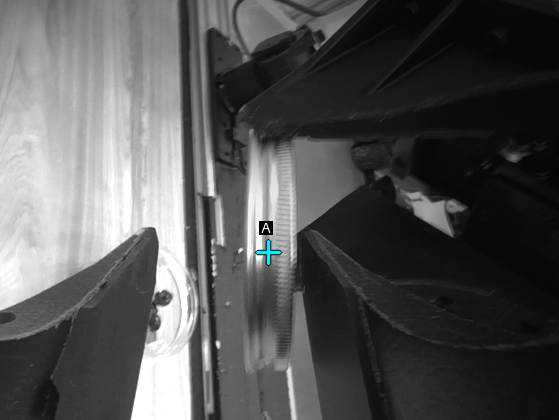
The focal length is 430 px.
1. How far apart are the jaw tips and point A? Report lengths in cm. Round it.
Distance is 4 cm.
